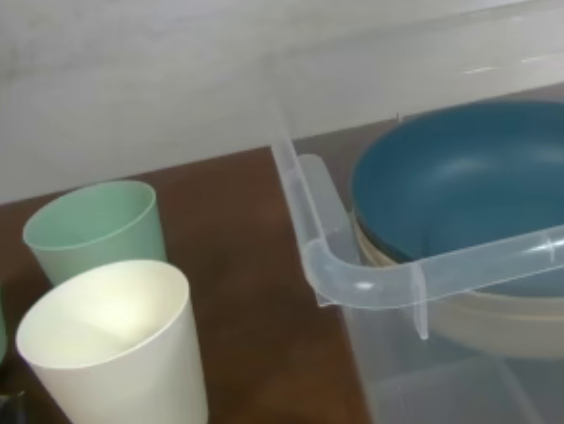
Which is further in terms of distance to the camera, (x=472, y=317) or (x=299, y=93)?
(x=299, y=93)

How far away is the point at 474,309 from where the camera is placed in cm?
20.2

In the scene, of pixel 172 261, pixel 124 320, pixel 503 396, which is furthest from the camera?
pixel 172 261

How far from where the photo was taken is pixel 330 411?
0.322 meters

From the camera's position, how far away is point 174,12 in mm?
563

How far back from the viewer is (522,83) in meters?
0.438

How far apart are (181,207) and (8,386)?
8.27 inches

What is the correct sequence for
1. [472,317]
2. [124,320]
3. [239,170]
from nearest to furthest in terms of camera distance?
[472,317] < [124,320] < [239,170]

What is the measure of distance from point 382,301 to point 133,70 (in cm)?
45.9

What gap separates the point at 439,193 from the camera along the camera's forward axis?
0.404 m

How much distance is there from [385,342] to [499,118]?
0.263 meters

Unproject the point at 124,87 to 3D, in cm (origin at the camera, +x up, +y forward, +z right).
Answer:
(11.5, 59.1, -14.4)

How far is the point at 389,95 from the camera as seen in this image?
1.408 ft

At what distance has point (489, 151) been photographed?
0.418 meters

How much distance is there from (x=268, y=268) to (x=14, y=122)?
30.4 cm

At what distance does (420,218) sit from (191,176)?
281mm

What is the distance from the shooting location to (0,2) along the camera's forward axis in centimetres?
54.5

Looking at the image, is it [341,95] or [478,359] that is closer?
[478,359]

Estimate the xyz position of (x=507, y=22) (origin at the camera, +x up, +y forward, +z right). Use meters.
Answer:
(0.131, 0.417, 0.155)

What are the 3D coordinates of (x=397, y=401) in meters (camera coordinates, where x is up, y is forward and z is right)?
(-0.071, 0.230, 0.043)

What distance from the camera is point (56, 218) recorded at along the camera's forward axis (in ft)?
1.304

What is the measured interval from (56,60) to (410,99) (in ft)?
1.069

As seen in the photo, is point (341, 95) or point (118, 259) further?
point (341, 95)
